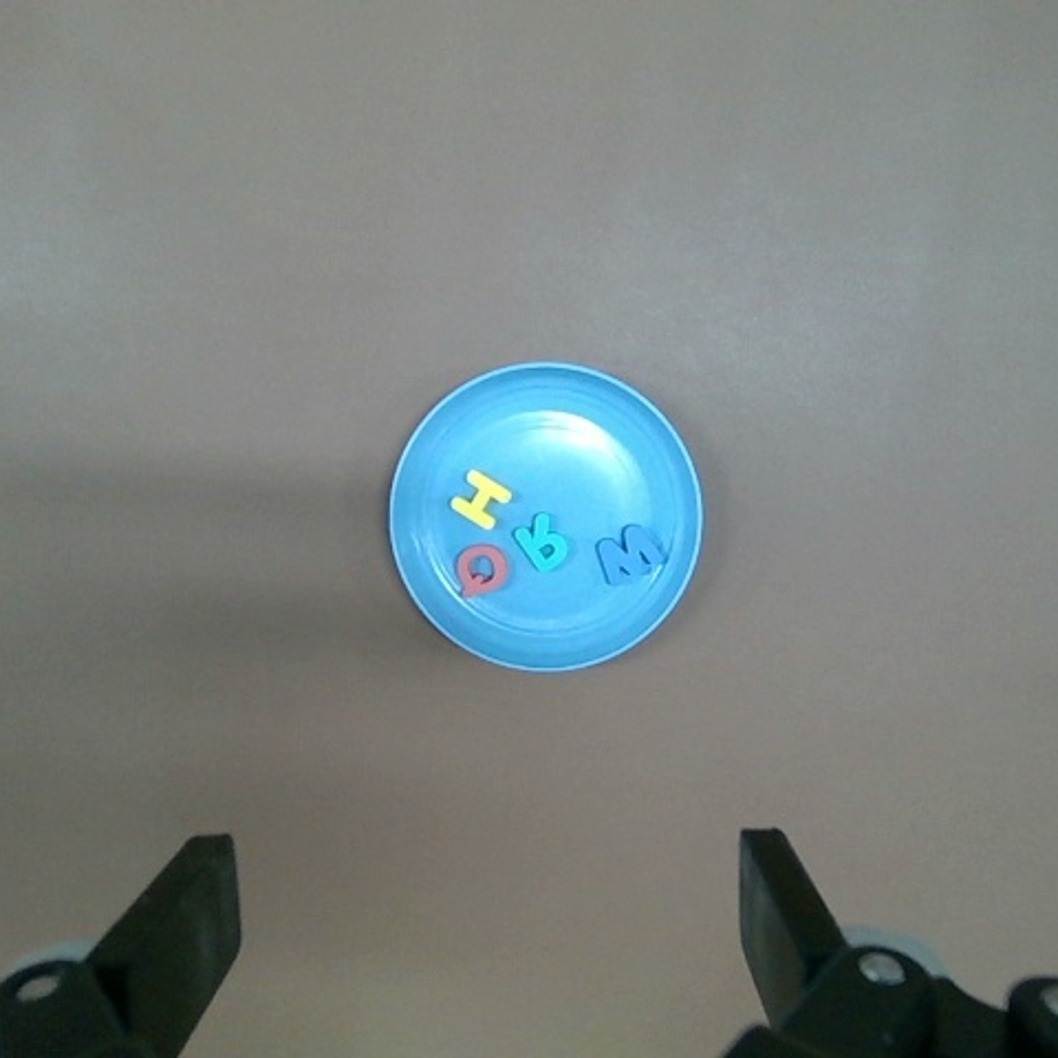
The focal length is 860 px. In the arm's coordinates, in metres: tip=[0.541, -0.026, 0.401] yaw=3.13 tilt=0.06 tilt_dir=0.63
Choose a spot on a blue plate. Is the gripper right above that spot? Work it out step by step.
Blue plate: pixel (545, 494)
Where the gripper would land: (554, 531)
Error right in the picture ≈ -0.005 m
Error up in the picture ≈ 0.023 m
Picture right, in the arm's axes = (cos(yaw), sin(yaw)) = (cos(3.13), sin(3.13)) = (-1.000, 0.012)
Picture up, in the arm's axes = (-sin(yaw), cos(yaw)) = (-0.012, -1.000)
Move = error right * picture right + error up * picture up = -0.005 * (-1.000, 0.012) + 0.023 * (-0.012, -1.000) = (0.005, -0.023) m
Target = tip + move = (0.541, -0.026) + (0.005, -0.023) = (0.546, -0.049) m
Length of the move = sqrt(0.005^2 + (-0.023)^2) = 0.024 m
Lined up (within 0.02 m)? 0.024 >= 0.02, so no
